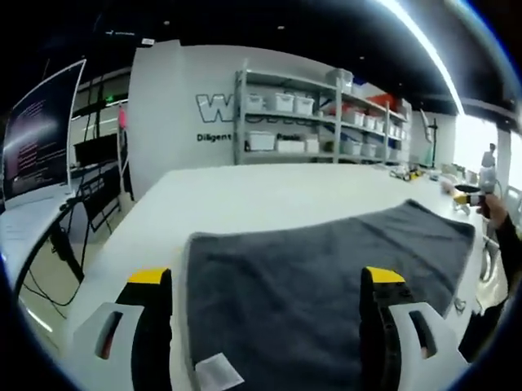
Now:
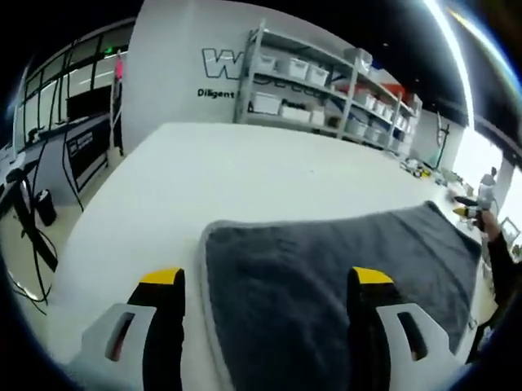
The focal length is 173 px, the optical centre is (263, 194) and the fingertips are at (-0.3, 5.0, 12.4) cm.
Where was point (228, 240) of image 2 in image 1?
[207, 246]
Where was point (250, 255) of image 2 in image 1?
[226, 259]
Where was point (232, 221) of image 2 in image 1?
[210, 233]
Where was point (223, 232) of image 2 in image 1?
[205, 242]
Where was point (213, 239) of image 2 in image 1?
[197, 246]
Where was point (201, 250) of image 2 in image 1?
[185, 258]
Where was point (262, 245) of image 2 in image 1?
[236, 250]
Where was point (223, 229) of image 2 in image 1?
[202, 239]
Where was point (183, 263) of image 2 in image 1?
[172, 267]
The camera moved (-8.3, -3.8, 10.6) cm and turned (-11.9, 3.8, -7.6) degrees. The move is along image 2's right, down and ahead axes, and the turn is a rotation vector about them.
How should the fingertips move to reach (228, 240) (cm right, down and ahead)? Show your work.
Match in image 1: (207, 246)
Lens distortion: small
Corrected for the turn = (207, 246) rotated by (11.9, -3.8, 7.6) degrees = (192, 201)
Shift in y = 201 - 240 = -39 px
Pixels from centre = 201 - 194 = 7 px
Depth = (focal length * move down - pixels from centre * move ahead) / shift = (173 * (-3.8) - 7 * 10.6) / (-39) = (-657.4 - 74.2) / (-39) = -731.6 / (-39) = 18.8 cm
Right of the camera: about -4.0 cm
Down from the camera: about 5.1 cm
From the fingertips = (right, down, depth) - fingertips = (-4.0, 5.1, 18.8) - (-0.3, 5.0, 12.4) = (-3.7, 0.1, 6.4) cm
Between the fingers? no
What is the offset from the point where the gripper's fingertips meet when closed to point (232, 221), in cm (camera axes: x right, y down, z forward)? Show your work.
Match in image 1: (210, 233)
Lens distortion: too large to triangulate
Depth by eye: about 19.9 cm
Right of the camera: about -3.7 cm
Down from the camera: about 3.2 cm
From the fingertips = (right, down, depth) - fingertips = (-3.7, 3.2, 19.9) - (-0.3, 5.0, 12.4) = (-3.4, -1.8, 7.5) cm
Between the fingers? no
